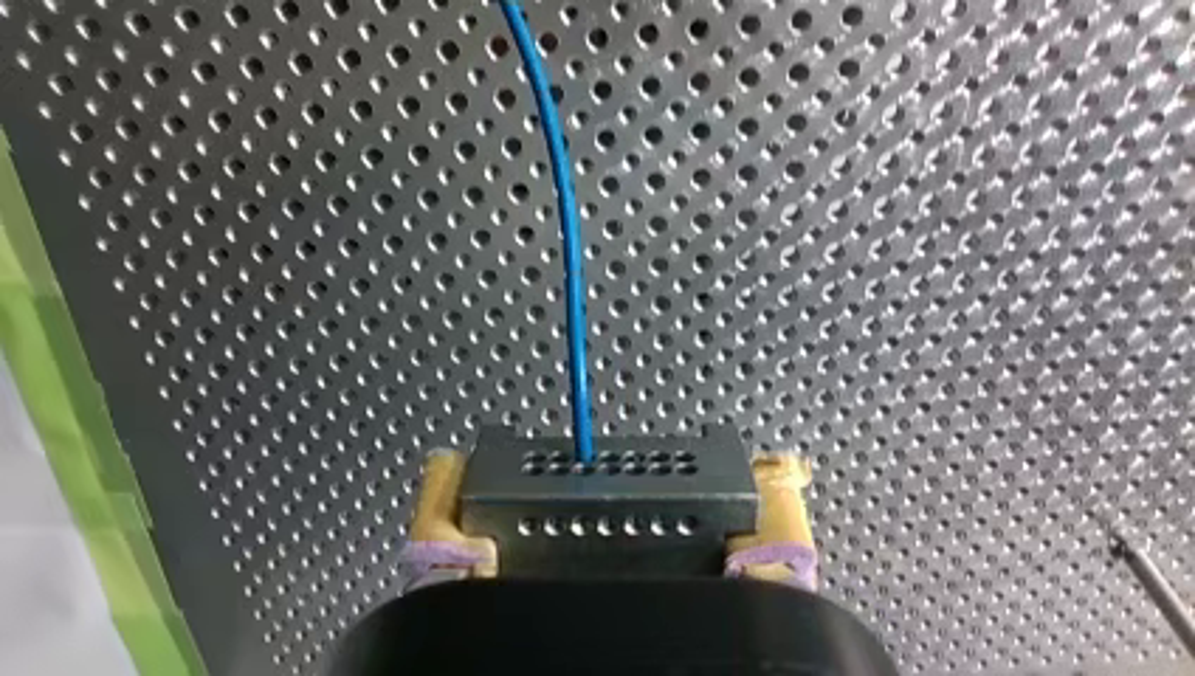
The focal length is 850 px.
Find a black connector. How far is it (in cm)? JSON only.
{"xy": [607, 480], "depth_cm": 11.6}
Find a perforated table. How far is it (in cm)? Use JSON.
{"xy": [914, 283], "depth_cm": 39.6}
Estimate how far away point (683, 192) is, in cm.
37.2
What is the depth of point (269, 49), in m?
0.341
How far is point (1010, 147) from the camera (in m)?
0.361
